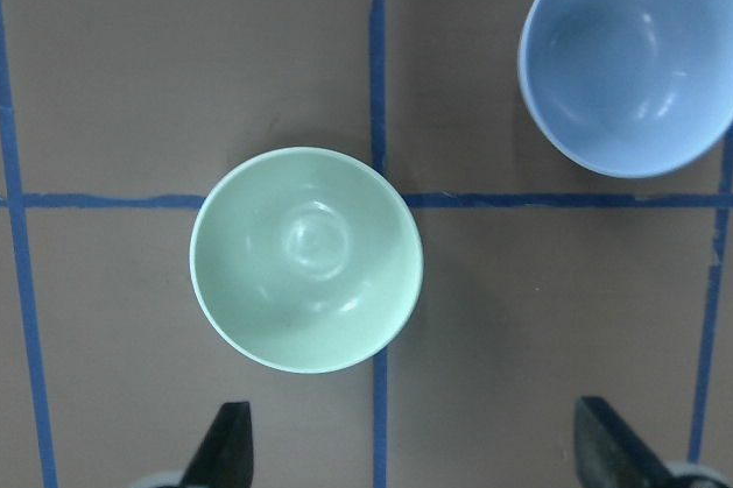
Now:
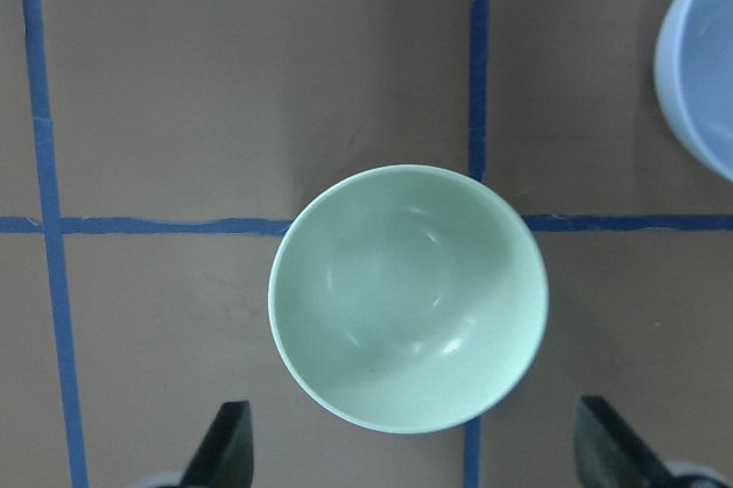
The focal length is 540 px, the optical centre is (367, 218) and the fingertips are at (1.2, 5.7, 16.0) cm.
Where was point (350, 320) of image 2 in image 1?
[268, 283]
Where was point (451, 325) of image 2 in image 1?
[352, 287]
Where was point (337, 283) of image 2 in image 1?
[255, 250]
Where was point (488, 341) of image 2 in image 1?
[381, 300]
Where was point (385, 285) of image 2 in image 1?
[297, 253]
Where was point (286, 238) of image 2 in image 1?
[203, 209]
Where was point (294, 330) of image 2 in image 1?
[215, 289]
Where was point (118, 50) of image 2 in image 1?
[68, 50]
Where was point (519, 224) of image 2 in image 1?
[399, 200]
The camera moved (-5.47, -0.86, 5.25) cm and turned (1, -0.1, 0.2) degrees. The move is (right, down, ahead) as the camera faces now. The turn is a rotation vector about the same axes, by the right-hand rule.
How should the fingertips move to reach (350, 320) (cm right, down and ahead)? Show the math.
Match in image 1: (268, 283)
Lens distortion: small
Without the rotation = (268, 283) rotated by (-1, 0.1, -0.2) degrees = (269, 293)
Parallax in x = 269 - 350 = -81 px
Pixels from centre = 269 - 367 = -98 px
Depth = (focal length * move right - pixels from centre * move ahead) / parallax = (540 * (-5.47) - (-98) * 5.25) / (-81) = (-2953.8 - (-514.5)) / (-81) = -2439.3 / (-81) = 30.1 cm
Right of the camera = (x - centre x) * depth / focal length = (350 - 367) * 30.1 / 540 = -0.9 cm
Down from the camera = (y - centre y) * depth / focal length = (320 - 218) * 30.1 / 540 = 5.7 cm
From the fingertips = (right, down, depth) - fingertips = (-0.9, 5.7, 30.1) - (1.2, 5.7, 16.0) = (-2.1, 0.0, 14.1) cm
Would the fingertips close on that exact spot? no
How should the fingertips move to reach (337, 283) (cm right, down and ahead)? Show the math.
Match in image 1: (255, 250)
Lens distortion: small
Without the rotation = (255, 250) rotated by (-1, 0.1, -0.2) degrees = (256, 260)
Parallax in x = 256 - 337 = -81 px
Pixels from centre = 256 - 367 = -111 px
Depth = (focal length * move right - pixels from centre * move ahead) / parallax = (540 * (-5.47) - (-111) * 5.25) / (-81) = (-2953.8 - (-582.75)) / (-81) = -2371.05 / (-81) = 29.3 cm
Right of the camera = (x - centre x) * depth / focal length = (337 - 367) * 29.3 / 540 = -1.6 cm
Down from the camera = (y - centre y) * depth / focal length = (283 - 218) * 29.3 / 540 = 3.5 cm
From the fingertips = (right, down, depth) - fingertips = (-1.6, 3.5, 29.3) - (1.2, 5.7, 16.0) = (-2.8, -2.2, 13.3) cm
Would the fingertips close on that exact spot? no
